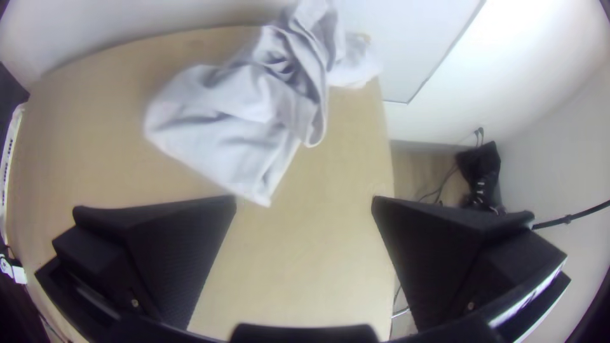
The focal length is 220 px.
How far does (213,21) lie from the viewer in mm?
442

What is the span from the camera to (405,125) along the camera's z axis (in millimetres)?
937

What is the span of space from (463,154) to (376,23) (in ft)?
3.895

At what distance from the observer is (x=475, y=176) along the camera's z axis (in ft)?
3.641

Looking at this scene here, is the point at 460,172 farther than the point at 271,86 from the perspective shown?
Yes

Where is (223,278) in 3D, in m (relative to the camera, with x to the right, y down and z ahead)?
(-0.093, 0.150, 0.200)

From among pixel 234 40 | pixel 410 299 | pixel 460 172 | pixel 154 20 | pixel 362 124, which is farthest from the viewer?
pixel 460 172

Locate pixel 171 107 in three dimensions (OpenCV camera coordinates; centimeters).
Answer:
(-13.2, -3.8, 18.4)

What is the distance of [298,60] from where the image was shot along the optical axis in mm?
192

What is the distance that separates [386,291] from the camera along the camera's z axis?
0.670ft

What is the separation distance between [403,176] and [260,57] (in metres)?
1.155

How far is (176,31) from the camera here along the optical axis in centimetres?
44.8

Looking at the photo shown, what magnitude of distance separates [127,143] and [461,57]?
2.688 feet

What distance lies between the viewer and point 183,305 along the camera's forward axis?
0.052m

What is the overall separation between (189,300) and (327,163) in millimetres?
217

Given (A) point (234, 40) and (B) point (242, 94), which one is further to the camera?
(A) point (234, 40)

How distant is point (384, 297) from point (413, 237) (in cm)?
20.5

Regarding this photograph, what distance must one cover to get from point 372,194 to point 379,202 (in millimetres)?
162

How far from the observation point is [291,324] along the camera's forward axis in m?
0.185

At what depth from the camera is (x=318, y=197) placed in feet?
0.796

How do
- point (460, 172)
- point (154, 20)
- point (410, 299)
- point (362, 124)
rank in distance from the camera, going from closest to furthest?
point (410, 299), point (362, 124), point (154, 20), point (460, 172)

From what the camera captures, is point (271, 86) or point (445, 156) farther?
point (445, 156)

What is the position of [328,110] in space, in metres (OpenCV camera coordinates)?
(0.030, -0.046, 0.284)
